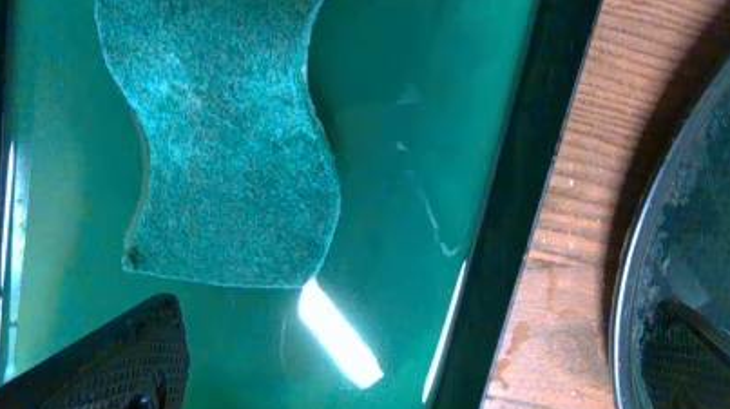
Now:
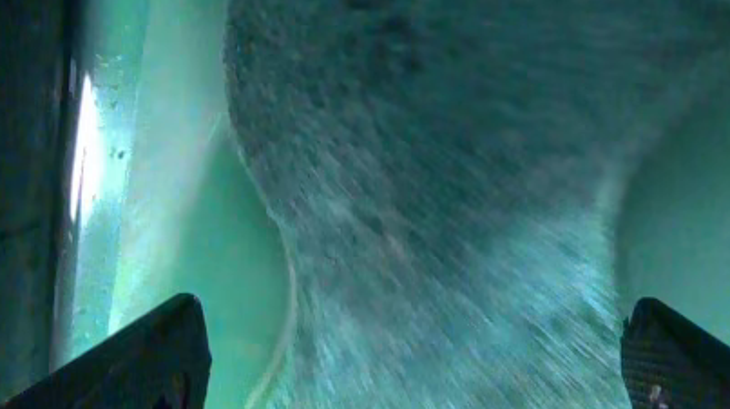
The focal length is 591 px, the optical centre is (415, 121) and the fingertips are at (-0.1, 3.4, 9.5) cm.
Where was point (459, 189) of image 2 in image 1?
[219, 67]
